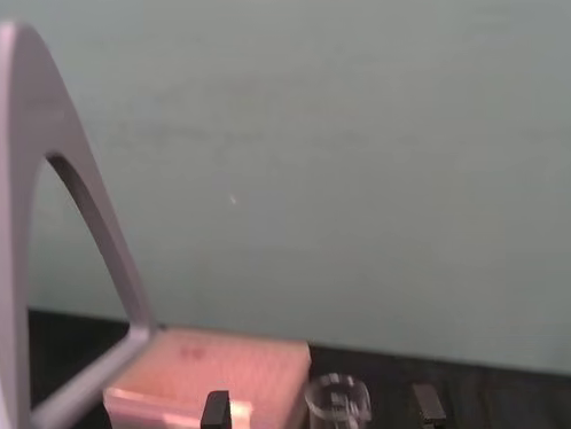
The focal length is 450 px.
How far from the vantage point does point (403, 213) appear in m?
0.634

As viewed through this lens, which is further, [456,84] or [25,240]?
[456,84]

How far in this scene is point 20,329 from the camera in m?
0.285

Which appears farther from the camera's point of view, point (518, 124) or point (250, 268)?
point (250, 268)

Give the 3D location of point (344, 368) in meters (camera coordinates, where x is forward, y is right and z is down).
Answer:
(0.372, 0.050, 0.130)

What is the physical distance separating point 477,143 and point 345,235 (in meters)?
0.217

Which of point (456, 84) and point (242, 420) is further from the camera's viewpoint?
point (456, 84)

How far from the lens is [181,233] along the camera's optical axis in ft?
2.443

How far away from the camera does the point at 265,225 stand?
0.698 metres

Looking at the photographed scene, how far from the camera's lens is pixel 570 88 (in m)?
0.538

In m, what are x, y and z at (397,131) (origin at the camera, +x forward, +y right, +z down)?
(0.605, 0.149, -0.110)

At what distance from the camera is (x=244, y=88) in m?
0.647

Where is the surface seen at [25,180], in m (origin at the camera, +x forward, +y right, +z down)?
(0.287, -0.163, -0.021)

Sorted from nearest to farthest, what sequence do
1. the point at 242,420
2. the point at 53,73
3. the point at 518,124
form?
the point at 242,420 < the point at 53,73 < the point at 518,124

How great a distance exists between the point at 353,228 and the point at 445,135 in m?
0.178

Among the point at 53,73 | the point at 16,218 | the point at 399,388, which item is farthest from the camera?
the point at 399,388

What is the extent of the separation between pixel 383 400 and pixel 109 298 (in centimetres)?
62.0

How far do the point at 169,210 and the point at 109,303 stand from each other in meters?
0.225

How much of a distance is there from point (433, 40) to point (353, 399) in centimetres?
45.8

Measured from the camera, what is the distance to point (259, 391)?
27.6cm

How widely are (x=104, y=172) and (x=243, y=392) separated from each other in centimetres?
57.4

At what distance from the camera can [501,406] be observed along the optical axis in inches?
12.48

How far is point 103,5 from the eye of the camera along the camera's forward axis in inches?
26.33
